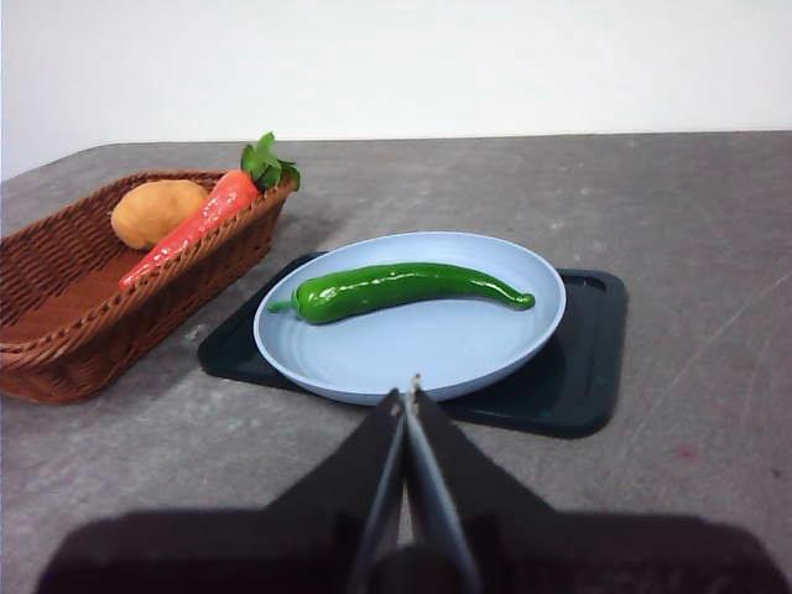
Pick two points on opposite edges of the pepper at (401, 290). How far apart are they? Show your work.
Physical span ≈ 14.3 cm
Opposite edges: (291, 298), (505, 283)
Span in the image = √((505 - 291)² + (298 - 283)²) = 215 px
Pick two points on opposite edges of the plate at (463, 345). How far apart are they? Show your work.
Physical span ≈ 18.9 cm
Opposite edges: (252, 329), (565, 306)
Span in the image = √((565 - 252)² + (329 - 306)²) = 314 px
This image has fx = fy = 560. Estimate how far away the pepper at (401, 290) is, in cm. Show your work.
Distance from the camera = focal length · physical span / span in the image = 560 · 14.3 / 215 = 37.2 cm
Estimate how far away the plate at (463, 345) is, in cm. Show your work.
Distance from the camera = focal length · physical span / span in the image = 560 · 18.9 / 314 = 33.7 cm
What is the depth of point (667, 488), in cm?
24.6
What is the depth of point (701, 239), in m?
0.430
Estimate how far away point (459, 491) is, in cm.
8.4
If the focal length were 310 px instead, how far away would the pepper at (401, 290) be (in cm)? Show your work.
Distance from the camera = focal length · physical span / span in the image = 310 · 14.3 / 215 = 20.6 cm
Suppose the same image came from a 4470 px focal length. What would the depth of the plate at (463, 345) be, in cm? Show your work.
Distance from the camera = focal length · physical span / span in the image = 4470 · 18.9 / 314 = 269.1 cm
